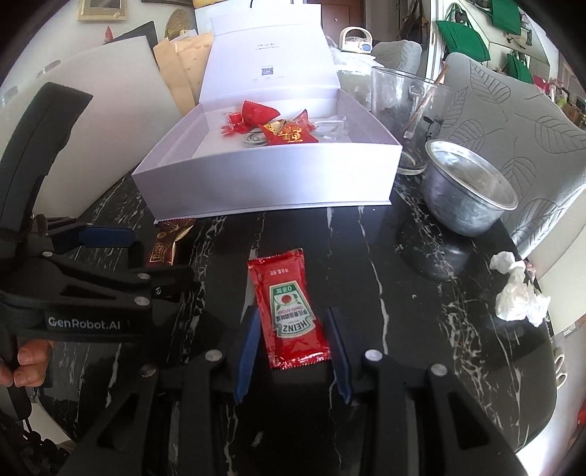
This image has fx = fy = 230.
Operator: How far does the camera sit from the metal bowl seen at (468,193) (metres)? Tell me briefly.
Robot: From the lens, the metal bowl seen at (468,193) is about 0.121 m away.
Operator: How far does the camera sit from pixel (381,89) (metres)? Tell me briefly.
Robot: From the lens, pixel (381,89) is about 0.156 m away.
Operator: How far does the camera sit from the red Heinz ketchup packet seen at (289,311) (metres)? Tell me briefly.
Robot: From the lens, the red Heinz ketchup packet seen at (289,311) is about 0.124 m away.
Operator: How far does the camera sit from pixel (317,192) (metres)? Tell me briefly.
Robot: From the lens, pixel (317,192) is about 0.177 m away.
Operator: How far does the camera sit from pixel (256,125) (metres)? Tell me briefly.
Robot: From the lens, pixel (256,125) is about 0.275 m away.
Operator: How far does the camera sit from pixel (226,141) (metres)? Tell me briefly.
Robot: From the lens, pixel (226,141) is about 0.281 m away.
